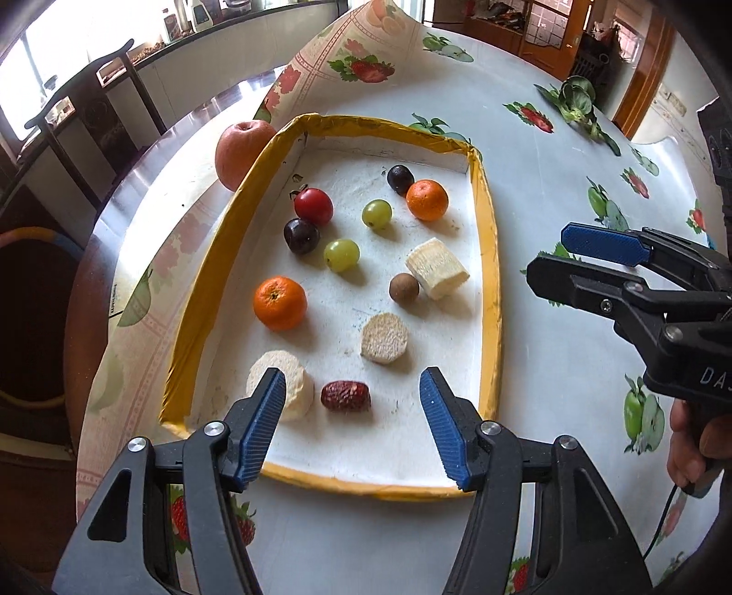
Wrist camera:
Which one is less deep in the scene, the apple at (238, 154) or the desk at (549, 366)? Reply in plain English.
The desk sits closer.
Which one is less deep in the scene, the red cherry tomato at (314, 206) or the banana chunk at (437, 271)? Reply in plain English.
The banana chunk sits closer.
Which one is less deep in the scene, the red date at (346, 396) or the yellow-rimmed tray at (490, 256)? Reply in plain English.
The red date sits closer.
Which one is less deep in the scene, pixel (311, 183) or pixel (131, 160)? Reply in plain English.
Pixel (311, 183) sits closer.
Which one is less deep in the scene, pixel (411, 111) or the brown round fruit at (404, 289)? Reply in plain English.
The brown round fruit at (404, 289) sits closer.
